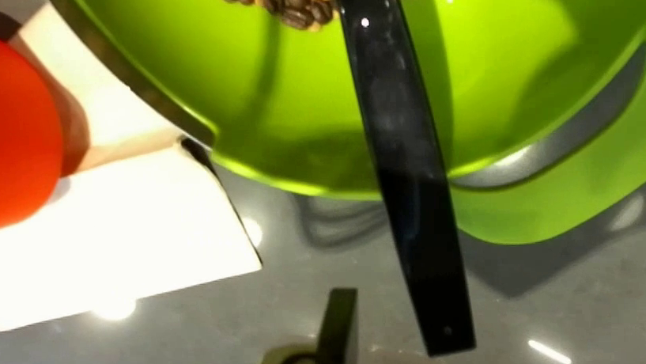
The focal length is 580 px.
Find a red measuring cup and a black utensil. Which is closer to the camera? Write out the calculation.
Red measuring cup: pixel (20, 127), depth ≈ 22.4 cm
Black utensil: pixel (409, 182), depth ≈ 17.8 cm
Comparison: 17.8 < 22.4
Closer: black utensil
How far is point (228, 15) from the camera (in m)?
0.219
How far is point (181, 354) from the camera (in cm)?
34.7
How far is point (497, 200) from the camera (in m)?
0.193
